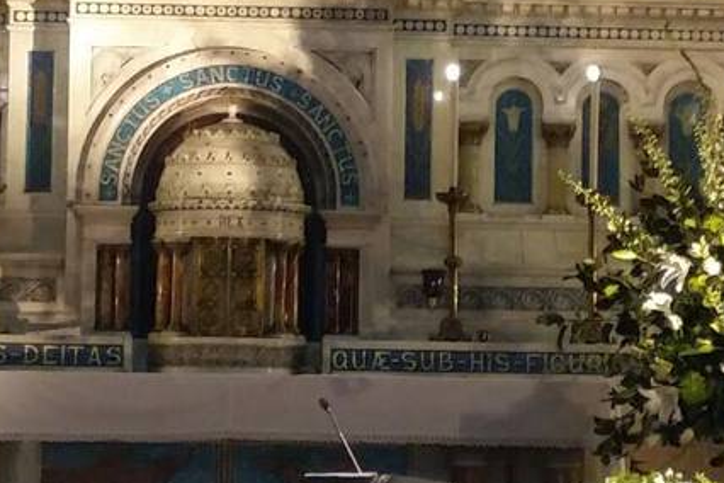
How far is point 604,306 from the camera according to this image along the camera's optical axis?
11.8 meters

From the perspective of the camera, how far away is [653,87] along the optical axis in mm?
13984

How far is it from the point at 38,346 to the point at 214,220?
0.99 meters

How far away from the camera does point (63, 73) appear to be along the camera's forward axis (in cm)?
1360

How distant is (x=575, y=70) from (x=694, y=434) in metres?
3.04

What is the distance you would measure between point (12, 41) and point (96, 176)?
865 mm

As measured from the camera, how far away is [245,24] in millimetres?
13378

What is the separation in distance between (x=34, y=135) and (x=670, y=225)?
3305 mm

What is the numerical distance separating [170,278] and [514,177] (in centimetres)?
183

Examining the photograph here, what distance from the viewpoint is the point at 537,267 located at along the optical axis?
13.7 meters

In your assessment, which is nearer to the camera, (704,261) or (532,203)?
(704,261)

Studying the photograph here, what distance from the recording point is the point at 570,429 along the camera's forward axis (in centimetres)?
1208

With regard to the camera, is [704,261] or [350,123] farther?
[350,123]

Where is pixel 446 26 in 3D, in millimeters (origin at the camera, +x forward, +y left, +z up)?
(13715, -382, 976)

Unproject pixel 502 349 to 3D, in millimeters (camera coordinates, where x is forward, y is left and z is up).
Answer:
(12516, -578, -445)

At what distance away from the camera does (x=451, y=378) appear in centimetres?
1225

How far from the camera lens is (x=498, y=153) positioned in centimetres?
1390

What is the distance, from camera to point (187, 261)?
12.9m

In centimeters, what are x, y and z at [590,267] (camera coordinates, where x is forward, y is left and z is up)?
(1180, -89, -10)

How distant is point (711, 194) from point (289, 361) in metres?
2.32

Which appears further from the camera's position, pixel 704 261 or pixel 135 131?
pixel 135 131
